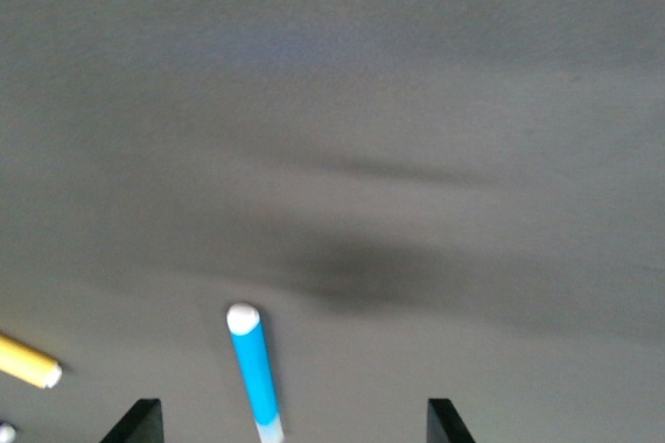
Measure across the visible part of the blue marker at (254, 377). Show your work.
True size ~ 1.5 cm
Edges: (242, 381), (272, 372)
Size in the image = sqrt((272 - 242)**2 + (381 - 372)**2) = 31 px
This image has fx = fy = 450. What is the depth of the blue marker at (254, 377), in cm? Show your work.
Depth = focal length * true size / size in the image = 450 * 1.5 / 31 = 21.8 cm
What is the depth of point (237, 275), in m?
0.192
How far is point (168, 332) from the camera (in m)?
0.230
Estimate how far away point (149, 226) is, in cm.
18.0
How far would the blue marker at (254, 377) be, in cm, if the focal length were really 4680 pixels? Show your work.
Depth = focal length * true size / size in the image = 4680 * 1.5 / 31 = 226.5 cm
